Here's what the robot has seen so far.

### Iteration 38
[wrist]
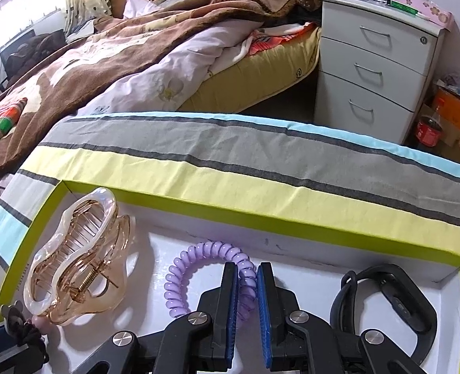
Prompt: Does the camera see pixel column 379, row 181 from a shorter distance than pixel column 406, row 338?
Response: No

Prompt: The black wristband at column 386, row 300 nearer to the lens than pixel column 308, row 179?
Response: Yes


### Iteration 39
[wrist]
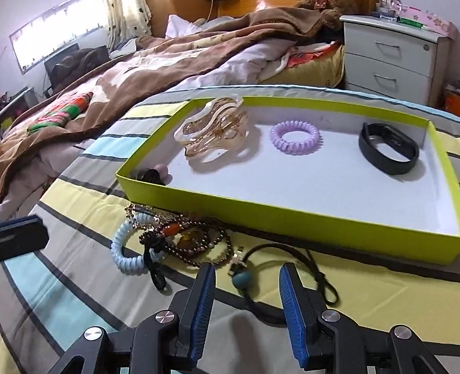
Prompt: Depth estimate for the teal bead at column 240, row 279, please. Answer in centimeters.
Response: About 13.4 centimeters from the camera.


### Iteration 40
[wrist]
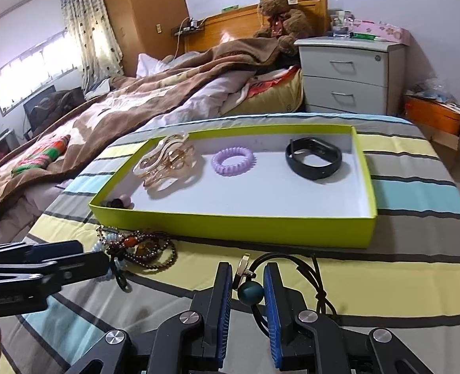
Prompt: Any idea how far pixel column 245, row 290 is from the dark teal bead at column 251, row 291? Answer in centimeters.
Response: Close to 0.3 centimeters.


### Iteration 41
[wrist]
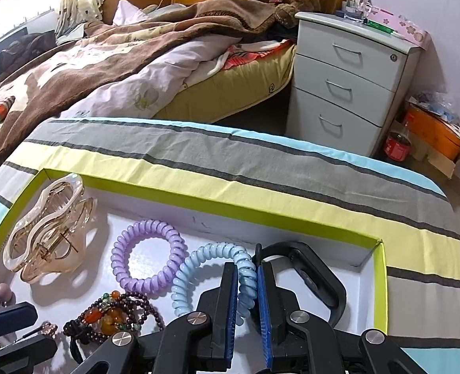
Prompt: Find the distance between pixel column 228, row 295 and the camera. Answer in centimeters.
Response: Estimated at 8.8 centimeters.

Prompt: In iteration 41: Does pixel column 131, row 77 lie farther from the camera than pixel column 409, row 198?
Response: Yes

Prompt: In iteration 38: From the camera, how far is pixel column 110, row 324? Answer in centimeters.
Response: Roughly 11.2 centimeters.

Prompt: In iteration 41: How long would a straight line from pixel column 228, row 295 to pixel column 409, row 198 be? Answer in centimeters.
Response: 19.5 centimeters

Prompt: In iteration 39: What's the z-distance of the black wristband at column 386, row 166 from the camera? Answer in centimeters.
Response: That's 17.5 centimeters.

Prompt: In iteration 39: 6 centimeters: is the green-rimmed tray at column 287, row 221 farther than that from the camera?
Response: Yes

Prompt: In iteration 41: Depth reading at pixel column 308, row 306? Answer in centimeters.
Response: About 12.5 centimeters from the camera.

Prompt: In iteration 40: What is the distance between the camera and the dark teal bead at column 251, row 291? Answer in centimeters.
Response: Around 10.6 centimeters.

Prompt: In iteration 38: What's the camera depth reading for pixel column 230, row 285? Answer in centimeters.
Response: Pixel column 230, row 285 sits about 9.4 centimeters away.

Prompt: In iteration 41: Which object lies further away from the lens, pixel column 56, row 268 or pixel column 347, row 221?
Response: It's pixel column 347, row 221.

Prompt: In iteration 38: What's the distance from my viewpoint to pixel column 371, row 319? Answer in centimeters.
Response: It's roughly 9.7 centimeters from the lens.

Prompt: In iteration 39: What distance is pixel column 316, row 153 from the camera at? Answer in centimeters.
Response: Pixel column 316, row 153 sits about 21.2 centimeters away.

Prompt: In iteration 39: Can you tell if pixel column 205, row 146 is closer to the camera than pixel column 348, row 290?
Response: No

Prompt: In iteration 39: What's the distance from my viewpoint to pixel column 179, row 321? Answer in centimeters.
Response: Around 7.4 centimeters.

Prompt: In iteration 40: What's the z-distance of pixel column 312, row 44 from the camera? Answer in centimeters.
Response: Maybe 81.7 centimeters.

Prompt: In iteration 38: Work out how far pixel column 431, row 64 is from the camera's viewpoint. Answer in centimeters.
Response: Pixel column 431, row 64 sits about 46.9 centimeters away.

